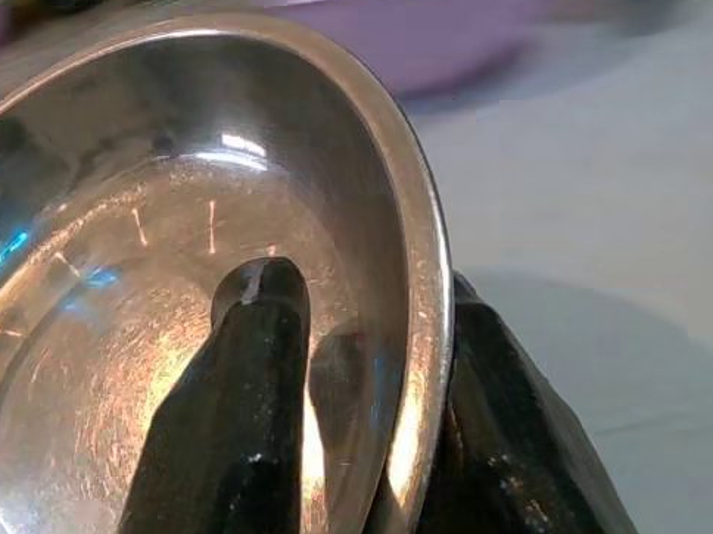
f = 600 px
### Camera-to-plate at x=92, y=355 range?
About 142 mm

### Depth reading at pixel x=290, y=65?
About 114 mm

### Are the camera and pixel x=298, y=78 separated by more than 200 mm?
No

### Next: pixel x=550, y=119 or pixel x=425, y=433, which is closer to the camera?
Pixel x=425, y=433

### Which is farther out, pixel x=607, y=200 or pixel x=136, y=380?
Pixel x=607, y=200

